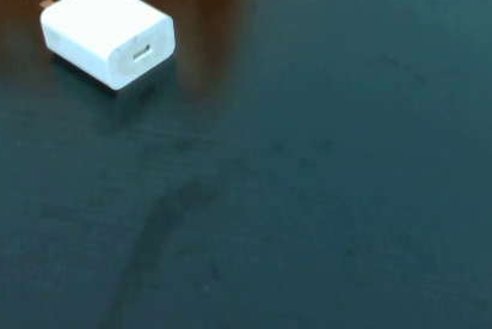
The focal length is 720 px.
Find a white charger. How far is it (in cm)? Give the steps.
Location: (111, 35)
Edges: (58, 1), (158, 63)
Size in pixels = sqrt((158 - 58)^2 + (63 - 1)^2) = 118 px
Physical size ≈ 6.3 cm
Depth = focal length * physical size / size in pixels = 720 * 6.3 / 118 = 38.4 cm
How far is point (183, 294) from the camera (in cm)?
31.3
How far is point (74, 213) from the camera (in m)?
0.337
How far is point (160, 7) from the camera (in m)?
0.459
